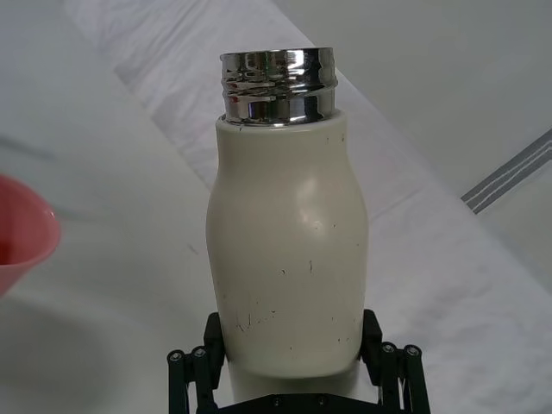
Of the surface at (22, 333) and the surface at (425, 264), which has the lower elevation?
The surface at (22, 333).
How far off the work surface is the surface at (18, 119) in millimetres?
0 mm.
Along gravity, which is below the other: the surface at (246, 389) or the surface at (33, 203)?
The surface at (33, 203).
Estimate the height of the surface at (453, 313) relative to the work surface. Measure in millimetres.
183 mm.
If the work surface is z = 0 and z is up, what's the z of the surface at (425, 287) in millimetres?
177 mm.
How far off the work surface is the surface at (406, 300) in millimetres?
137 mm.
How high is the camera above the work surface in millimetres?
238 mm.
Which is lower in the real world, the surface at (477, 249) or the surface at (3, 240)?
The surface at (3, 240).
